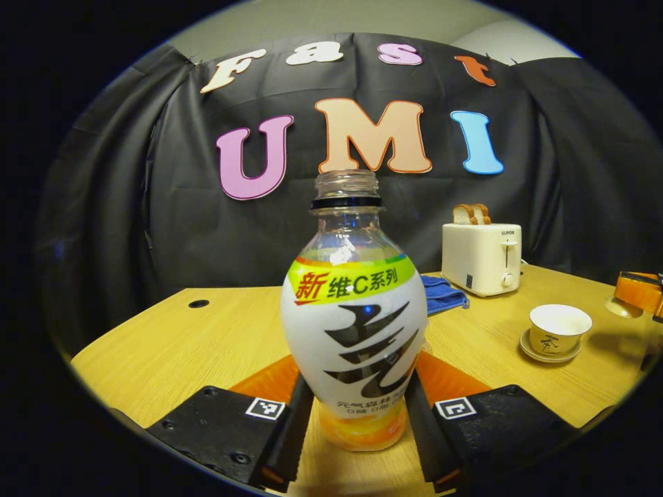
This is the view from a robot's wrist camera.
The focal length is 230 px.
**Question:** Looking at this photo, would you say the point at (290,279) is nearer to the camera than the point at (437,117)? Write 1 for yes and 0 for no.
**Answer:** 1

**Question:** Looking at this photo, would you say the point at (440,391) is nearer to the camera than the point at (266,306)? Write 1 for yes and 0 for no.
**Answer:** 1

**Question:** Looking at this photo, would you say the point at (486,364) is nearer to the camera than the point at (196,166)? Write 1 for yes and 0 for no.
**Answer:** 1

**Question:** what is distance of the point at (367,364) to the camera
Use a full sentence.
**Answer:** The distance from the camera to the point at (367,364) comes out to 7.1 cm.

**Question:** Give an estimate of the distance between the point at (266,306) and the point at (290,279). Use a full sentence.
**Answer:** A string stretched from the point at (266,306) to the point at (290,279) would measure 40.9 cm.

